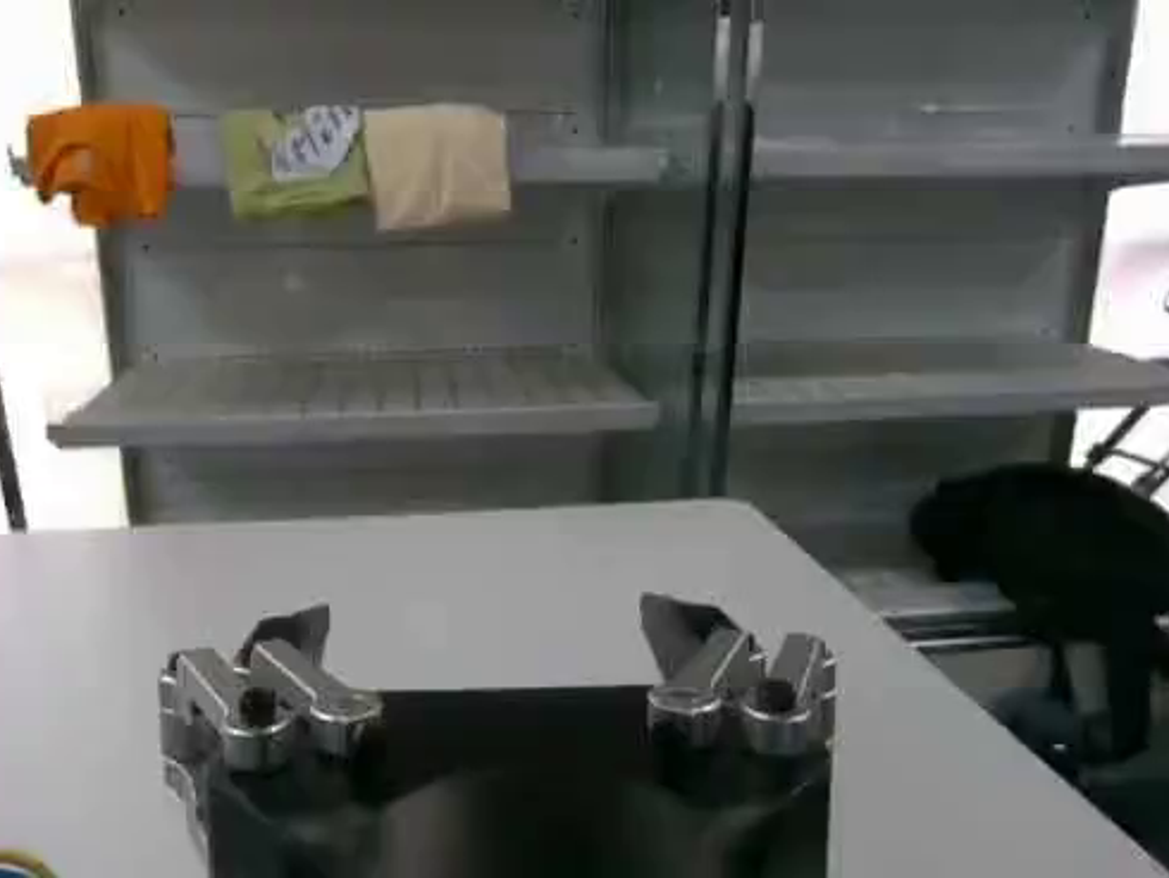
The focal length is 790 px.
The estimated width of the fabric at (99,144) is 7.2 inches.
Measured from the camera, the fabric at (99,144) is 40.4 inches away.
